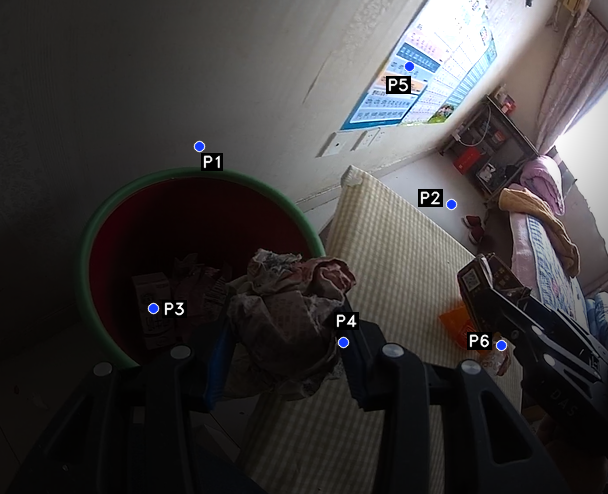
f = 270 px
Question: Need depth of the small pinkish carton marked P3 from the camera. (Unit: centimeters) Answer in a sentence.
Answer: That's 33.1 cm.

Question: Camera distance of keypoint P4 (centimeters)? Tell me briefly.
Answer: Estimated at 9.2 cm.

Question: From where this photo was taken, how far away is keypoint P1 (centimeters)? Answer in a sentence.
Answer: Keypoint P1 sits about 37.5 cm away.

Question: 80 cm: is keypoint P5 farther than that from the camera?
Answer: No.

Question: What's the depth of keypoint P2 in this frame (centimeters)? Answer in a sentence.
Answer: I'd say 168.1 cm.

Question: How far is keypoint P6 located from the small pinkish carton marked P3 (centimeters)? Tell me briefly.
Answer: Straight line: 56.1 cm.

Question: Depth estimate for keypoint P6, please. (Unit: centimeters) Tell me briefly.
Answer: About 35.6 cm.

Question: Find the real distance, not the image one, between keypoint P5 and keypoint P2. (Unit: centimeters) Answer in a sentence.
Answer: They're about 136.6 cm apart.

